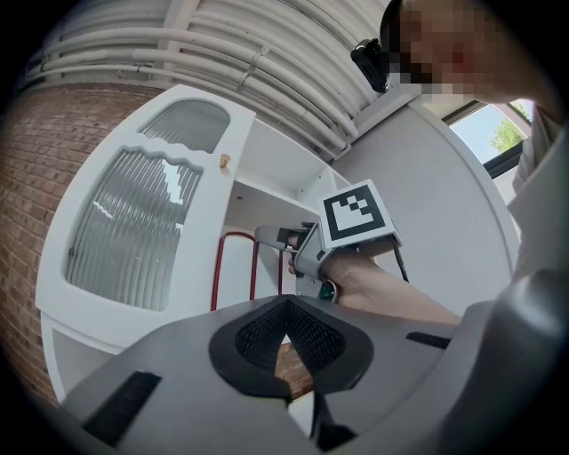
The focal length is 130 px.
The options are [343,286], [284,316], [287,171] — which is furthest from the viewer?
[287,171]

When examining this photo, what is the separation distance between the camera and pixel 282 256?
23.6 cm

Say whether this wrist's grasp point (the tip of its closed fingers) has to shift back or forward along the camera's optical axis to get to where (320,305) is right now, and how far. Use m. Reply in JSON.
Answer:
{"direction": "back", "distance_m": 0.021}

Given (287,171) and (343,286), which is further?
(287,171)

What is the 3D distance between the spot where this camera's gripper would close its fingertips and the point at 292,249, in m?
0.066

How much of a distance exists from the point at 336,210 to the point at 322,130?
1.147m

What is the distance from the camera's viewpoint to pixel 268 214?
0.398 meters

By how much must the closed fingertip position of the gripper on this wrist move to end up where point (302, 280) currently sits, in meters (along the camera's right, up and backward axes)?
(0.014, -0.009, -0.044)

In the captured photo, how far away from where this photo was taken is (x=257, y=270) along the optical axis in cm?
20.1

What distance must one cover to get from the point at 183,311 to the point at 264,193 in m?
0.272

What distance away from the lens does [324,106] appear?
0.754 m

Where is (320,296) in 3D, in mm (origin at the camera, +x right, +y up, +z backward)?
(40, -74, -136)

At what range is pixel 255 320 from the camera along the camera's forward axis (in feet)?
0.226

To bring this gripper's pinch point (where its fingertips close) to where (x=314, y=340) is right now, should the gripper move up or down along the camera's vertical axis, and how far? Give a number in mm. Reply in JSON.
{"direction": "down", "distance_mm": 20}

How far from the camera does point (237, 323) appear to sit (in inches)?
2.45

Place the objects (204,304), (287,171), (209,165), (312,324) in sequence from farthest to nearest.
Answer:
(287,171), (209,165), (204,304), (312,324)

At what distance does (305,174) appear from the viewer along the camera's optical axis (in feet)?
2.101

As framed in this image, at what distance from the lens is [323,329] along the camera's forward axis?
0.066 metres

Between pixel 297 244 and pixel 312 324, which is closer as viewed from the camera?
pixel 312 324

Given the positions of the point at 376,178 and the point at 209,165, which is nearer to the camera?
the point at 209,165

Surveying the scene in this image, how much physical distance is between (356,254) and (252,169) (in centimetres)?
60.8

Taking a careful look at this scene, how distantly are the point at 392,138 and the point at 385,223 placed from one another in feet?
4.602

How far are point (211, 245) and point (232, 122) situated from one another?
346mm

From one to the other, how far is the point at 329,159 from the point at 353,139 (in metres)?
0.351

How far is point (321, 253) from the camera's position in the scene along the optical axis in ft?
0.406

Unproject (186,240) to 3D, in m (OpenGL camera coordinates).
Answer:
(-0.138, -0.017, -0.165)

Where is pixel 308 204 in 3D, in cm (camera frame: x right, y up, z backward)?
(12.2, 11.7, -64.7)
